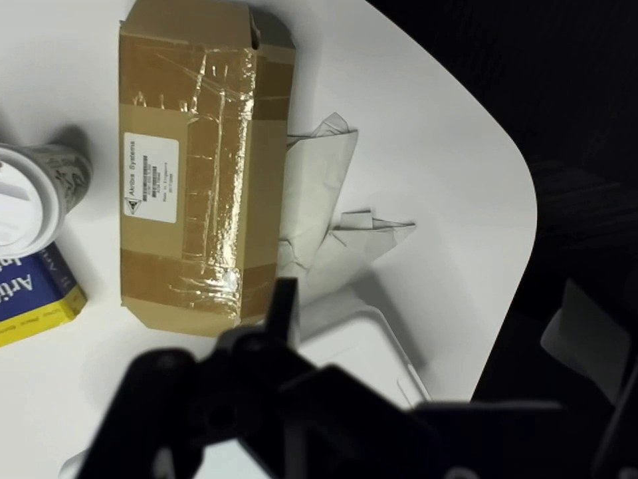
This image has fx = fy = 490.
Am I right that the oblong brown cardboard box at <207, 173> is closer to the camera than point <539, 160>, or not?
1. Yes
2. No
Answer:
1.
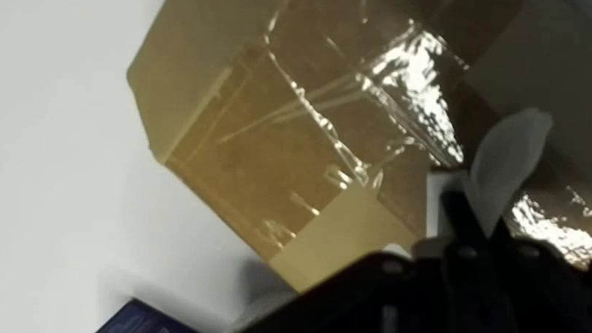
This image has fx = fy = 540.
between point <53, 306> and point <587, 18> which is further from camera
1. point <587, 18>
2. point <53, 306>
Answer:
2.
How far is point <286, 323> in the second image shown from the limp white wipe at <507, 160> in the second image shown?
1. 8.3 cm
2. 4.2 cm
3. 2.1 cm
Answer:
1.
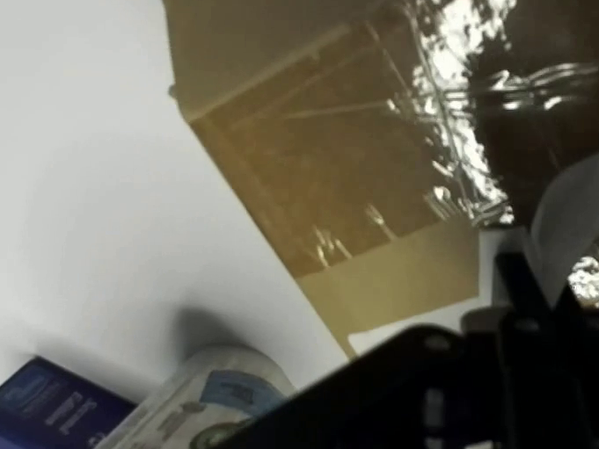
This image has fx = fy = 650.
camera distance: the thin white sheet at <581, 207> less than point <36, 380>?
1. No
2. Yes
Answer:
2.
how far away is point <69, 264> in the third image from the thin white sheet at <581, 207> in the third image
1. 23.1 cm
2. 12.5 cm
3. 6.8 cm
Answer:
1.
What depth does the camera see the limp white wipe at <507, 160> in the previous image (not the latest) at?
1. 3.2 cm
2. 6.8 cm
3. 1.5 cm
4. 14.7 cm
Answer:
4.
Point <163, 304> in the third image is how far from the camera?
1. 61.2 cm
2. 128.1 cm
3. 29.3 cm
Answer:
3.
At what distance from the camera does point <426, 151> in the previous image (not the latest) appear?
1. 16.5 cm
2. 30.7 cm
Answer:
1.
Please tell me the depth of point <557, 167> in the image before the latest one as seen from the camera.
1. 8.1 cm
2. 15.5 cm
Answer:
2.
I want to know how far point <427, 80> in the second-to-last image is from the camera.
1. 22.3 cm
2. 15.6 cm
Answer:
2.
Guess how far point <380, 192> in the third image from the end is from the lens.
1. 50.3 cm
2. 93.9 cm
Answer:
1.
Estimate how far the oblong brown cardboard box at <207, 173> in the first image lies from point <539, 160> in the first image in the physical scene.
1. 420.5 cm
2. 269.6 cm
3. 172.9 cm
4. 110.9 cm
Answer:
4.
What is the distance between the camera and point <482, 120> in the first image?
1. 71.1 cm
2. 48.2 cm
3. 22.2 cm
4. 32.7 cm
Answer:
2.
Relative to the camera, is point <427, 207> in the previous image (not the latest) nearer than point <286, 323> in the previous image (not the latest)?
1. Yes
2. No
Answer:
2.
